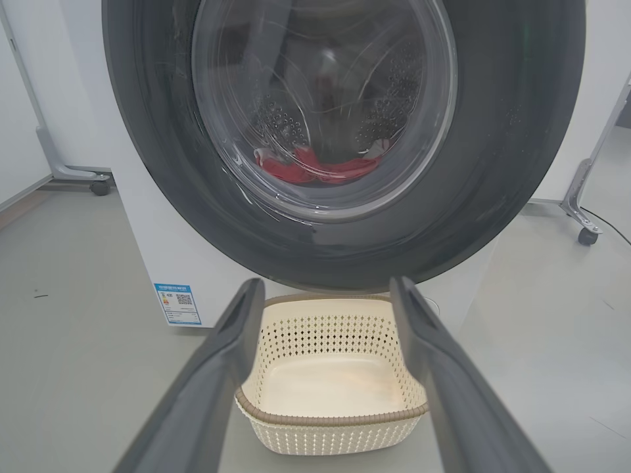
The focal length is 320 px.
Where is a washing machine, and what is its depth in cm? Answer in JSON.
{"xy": [340, 136], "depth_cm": 44.5}
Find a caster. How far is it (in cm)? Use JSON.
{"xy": [588, 237], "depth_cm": 95.7}
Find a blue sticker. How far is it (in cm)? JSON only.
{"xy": [173, 293], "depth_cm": 54.3}
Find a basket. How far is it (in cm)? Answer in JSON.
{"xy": [331, 398], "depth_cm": 50.6}
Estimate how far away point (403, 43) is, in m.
0.358
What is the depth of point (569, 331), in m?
0.716
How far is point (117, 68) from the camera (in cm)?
33.3
